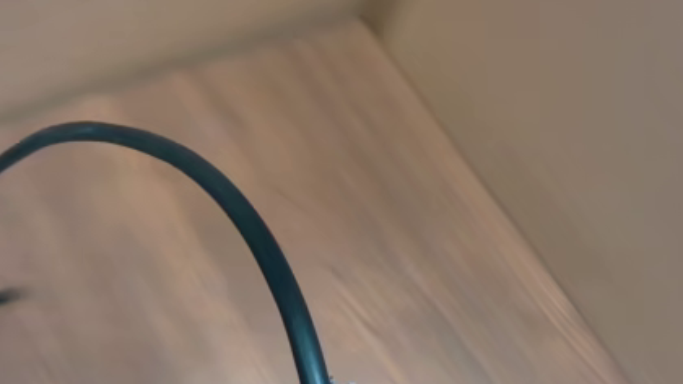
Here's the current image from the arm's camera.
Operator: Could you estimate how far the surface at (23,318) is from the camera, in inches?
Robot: 19 inches
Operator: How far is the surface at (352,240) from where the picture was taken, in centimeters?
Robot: 62 centimeters
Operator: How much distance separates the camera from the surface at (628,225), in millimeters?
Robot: 579 millimeters
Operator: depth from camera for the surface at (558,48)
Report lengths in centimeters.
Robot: 58 centimeters
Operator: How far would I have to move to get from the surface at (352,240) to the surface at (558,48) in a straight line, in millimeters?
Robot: 308 millimeters
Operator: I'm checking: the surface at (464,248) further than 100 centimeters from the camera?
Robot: no
